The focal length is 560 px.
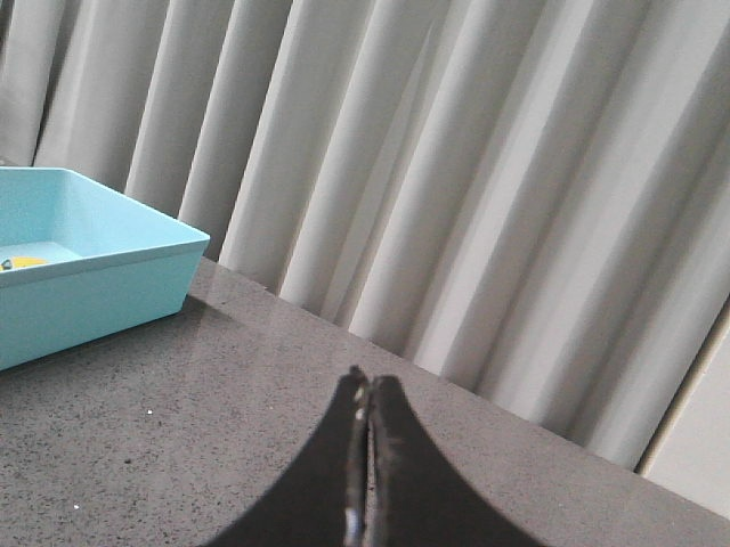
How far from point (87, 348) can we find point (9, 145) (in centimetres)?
64.7

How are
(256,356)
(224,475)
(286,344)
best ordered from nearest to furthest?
(224,475)
(256,356)
(286,344)

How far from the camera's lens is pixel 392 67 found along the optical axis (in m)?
0.76

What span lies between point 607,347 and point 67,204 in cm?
72.1

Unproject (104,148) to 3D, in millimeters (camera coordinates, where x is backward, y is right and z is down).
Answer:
(-961, -452, -193)

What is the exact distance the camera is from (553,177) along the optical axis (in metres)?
0.70

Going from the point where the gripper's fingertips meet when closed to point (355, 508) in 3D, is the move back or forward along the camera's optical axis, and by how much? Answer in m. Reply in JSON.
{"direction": "back", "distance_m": 0.047}

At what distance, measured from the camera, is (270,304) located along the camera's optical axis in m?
0.81

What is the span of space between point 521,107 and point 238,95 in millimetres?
427

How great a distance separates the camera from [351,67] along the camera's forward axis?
32.30 inches

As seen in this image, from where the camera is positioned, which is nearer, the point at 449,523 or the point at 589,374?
the point at 449,523

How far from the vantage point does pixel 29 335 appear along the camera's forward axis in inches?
18.91

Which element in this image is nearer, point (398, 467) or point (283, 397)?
point (398, 467)

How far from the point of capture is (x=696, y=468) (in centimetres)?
67.7

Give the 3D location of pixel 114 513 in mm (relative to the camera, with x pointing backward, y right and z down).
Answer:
(-380, -172, 170)

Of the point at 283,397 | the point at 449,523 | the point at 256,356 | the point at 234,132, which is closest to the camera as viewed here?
the point at 449,523

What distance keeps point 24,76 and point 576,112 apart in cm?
89.7

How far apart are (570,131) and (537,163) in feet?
0.18

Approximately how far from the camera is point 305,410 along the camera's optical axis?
57.8cm

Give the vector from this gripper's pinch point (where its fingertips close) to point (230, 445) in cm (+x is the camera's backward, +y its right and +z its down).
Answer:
(-37.0, -12.1, 12.8)

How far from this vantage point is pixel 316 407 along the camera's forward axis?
592 millimetres

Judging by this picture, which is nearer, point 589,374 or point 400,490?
point 400,490

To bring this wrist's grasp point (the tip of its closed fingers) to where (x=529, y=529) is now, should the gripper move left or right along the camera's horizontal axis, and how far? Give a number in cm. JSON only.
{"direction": "right", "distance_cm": 14.8}

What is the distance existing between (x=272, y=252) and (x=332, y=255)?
0.11 m

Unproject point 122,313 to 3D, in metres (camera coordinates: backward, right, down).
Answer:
(-0.583, -0.256, 0.055)

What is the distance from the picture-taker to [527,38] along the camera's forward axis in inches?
27.59

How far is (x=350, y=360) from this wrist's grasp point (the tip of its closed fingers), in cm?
61.4
